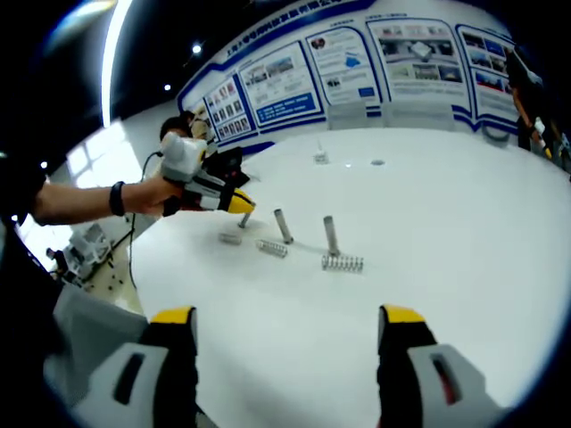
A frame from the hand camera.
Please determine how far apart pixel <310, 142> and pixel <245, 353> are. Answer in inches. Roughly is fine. Somewhere around 36 in.
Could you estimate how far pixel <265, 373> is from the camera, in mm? Looks like 134 mm.
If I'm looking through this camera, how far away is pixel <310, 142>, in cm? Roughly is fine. Approximately 89 cm.
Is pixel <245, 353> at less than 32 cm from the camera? Yes.
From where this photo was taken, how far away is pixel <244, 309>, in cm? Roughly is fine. Roughly 21 cm.
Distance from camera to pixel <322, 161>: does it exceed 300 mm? Yes.
